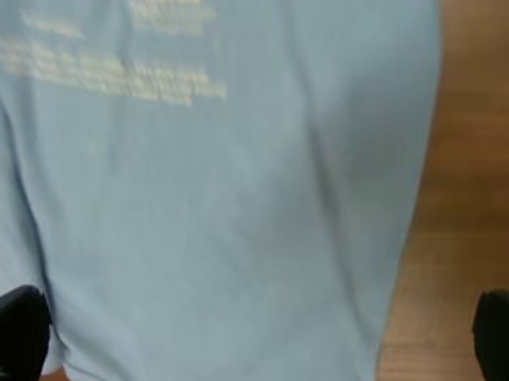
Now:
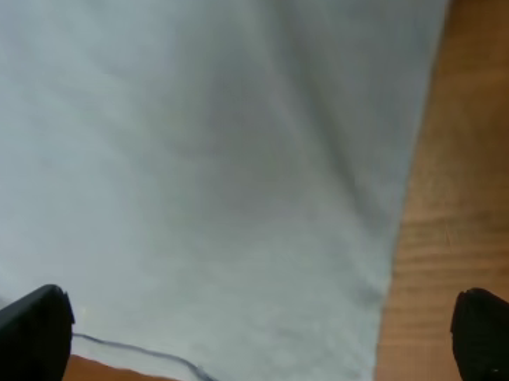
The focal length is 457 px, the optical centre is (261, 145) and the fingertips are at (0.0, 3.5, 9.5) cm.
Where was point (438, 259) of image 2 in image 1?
[404, 371]
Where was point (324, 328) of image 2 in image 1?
out of view
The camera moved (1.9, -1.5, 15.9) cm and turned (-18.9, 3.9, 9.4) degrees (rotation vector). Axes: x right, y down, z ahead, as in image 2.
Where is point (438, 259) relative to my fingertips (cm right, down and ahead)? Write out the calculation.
In image 1: (404, 371)
Lens distortion: small
With the camera's turn undone = (404, 371) rotated by (18.9, -3.9, -9.4) degrees = (379, 182)
Parallax in y = 182 - 259 = -77 px
Pixels from centre = 182 - 145 = 37 px
Depth = (focal length * move down - pixels from centre * move ahead) / parallax = (457 * (-1.5) - 37 * 15.9) / (-77) = (-685.5 - 588.3) / (-77) = -1273.8 / (-77) = 16.5 cm
Right of the camera = (x - centre x) * depth / focal length = (438 - 261) * 16.5 / 457 = 6.4 cm
Down from the camera = (y - centre y) * depth / focal length = (259 - 145) * 16.5 / 457 = 4.1 cm
Offset = (right, down, depth) - fingertips = (6.4, 4.1, 16.5) - (0.0, 3.5, 9.5) = (6.4, 0.6, 7.0) cm
Between the fingers? no
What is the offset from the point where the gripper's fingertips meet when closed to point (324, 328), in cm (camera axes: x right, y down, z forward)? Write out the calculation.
In image 1: out of view, so can't triangulate
Depth by eye ~ 20.4 cm
Right of the camera = (x - centre x) * depth / focal length = (324 - 261) * 20.4 / 457 = 2.8 cm
Down from the camera = (y - centre y) * depth / focal length = (328 - 145) * 20.4 / 457 = 8.2 cm
Offset = (right, down, depth) - fingertips = (2.8, 8.2, 20.4) - (0.0, 3.5, 9.5) = (2.8, 4.7, 10.9) cm
Between the fingers? no
